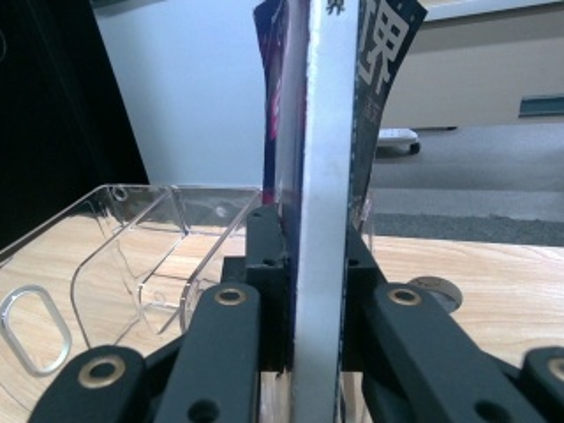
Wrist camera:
How big is the depth gap between the surface at (455, 205) and the counter at (504, 274) (centimetres)? Round it. Don't use digits. -> one hundred nine centimetres
How big is the depth gap between the surface at (62, 333) and the surface at (312, 221) (centimetres)? Round it. Don't use digits. -> twenty-four centimetres
How big is the depth gap between the surface at (60, 57) and the surface at (311, 222) (centimetres)? Round it. Don't use digits. -> one hundred thirty-one centimetres
how far away is the surface at (129, 73) from the camera in this shot
I need it in centimetres. Round it. Don't use digits. -> one hundred fifty-six centimetres
Guess how far the surface at (222, 111) is from the lens. I need it in centimetres. Round it. Don't use digits. -> one hundred fifty-five centimetres
